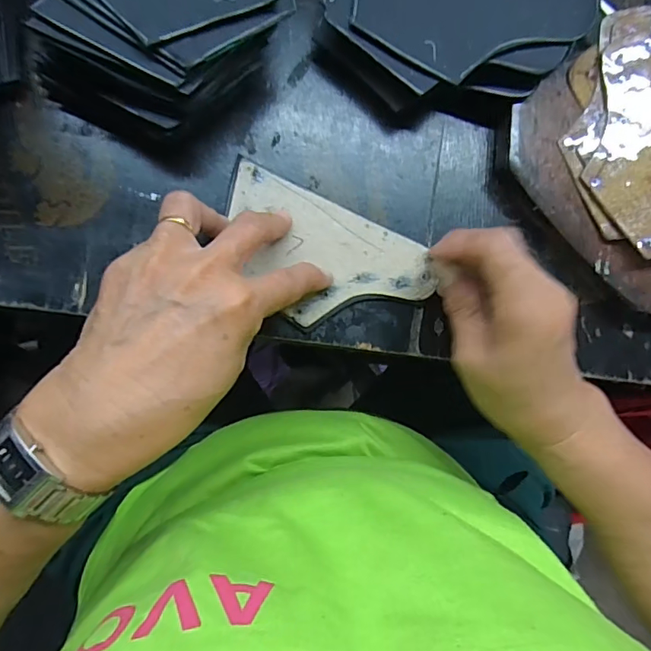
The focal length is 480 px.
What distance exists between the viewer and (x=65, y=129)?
0.895ft

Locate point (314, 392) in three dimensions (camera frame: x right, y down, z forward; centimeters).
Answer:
(-2.3, 14.2, 102.1)

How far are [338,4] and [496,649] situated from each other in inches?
12.69

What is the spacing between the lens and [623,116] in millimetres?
299

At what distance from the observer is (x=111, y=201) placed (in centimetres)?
27.7

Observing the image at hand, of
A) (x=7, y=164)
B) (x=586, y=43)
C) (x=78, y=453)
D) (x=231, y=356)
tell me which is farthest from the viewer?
(x=586, y=43)

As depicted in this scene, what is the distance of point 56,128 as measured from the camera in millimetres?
272

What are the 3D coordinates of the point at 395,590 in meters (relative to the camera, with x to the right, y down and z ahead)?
(0.030, 0.114, 0.205)

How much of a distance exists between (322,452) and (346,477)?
2.12 inches

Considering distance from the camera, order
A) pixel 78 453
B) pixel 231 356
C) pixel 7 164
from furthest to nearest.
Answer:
pixel 7 164 > pixel 231 356 > pixel 78 453

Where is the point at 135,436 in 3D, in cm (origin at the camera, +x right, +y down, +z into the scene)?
(-7.9, 4.6, 20.0)

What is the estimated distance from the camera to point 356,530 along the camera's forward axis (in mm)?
233

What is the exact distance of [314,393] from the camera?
102.2 centimetres

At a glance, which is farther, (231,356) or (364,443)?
(364,443)

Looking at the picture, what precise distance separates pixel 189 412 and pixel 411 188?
0.652 ft

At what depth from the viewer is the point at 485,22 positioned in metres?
0.28

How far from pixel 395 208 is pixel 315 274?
79 millimetres

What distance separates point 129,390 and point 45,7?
184 millimetres

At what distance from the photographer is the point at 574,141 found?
0.991 ft

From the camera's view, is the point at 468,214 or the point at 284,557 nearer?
the point at 284,557

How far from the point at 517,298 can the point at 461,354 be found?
48 millimetres

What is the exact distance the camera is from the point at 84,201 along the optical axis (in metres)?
0.27

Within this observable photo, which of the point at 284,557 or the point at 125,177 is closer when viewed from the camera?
the point at 284,557
